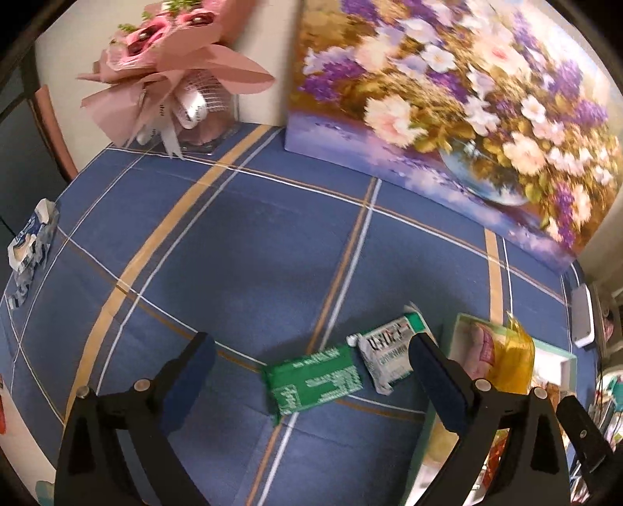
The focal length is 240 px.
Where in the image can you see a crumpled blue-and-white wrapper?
(30, 238)

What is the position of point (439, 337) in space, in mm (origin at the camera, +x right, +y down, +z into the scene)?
(137, 74, 220)

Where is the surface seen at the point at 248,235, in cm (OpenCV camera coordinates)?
(-7.2, -3.7, 26.7)

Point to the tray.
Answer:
[559, 353]

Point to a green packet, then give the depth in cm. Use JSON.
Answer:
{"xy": [316, 380], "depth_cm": 17.2}

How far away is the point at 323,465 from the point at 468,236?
0.343m

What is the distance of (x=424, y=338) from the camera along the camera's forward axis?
0.098 m

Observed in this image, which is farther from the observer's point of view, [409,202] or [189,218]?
[409,202]

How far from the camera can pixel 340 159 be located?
0.338 meters

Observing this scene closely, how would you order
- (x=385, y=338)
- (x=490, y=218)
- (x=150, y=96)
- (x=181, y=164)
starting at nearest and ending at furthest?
1. (x=385, y=338)
2. (x=150, y=96)
3. (x=490, y=218)
4. (x=181, y=164)

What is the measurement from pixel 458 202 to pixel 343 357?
293mm

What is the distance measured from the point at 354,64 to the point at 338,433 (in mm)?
415

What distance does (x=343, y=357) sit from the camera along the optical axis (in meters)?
0.180

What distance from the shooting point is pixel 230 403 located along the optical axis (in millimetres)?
177

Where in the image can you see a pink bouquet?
(171,74)

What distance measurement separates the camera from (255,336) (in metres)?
0.211

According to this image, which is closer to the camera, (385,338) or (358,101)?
(385,338)

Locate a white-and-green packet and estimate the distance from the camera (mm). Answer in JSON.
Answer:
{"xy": [388, 352], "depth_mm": 186}

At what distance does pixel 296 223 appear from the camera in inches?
11.06

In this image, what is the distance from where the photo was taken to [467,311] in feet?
0.776

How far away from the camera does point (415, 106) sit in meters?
0.239

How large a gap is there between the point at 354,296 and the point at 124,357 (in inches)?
10.04
